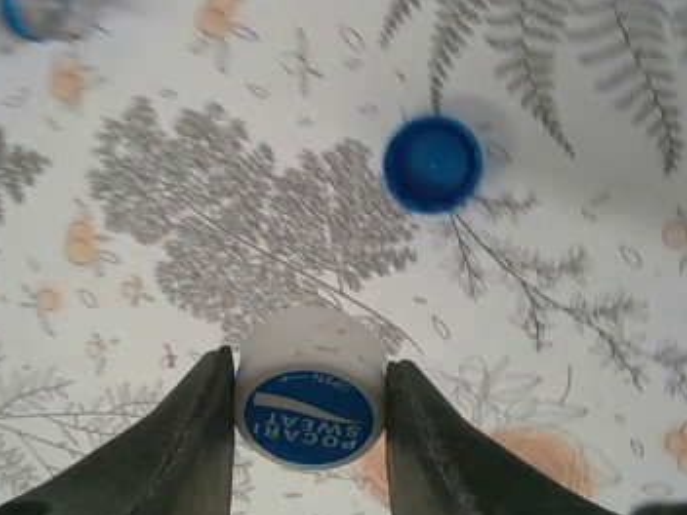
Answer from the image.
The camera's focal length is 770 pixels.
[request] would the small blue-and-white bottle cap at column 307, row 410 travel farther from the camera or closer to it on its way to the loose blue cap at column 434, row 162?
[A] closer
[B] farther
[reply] [B] farther
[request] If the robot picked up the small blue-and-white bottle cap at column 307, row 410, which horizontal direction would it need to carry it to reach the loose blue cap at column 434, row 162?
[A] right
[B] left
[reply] [A] right
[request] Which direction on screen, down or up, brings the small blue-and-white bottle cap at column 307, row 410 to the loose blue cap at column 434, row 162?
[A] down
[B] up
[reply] [B] up
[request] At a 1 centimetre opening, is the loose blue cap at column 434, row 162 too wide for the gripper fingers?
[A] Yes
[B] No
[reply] [A] Yes
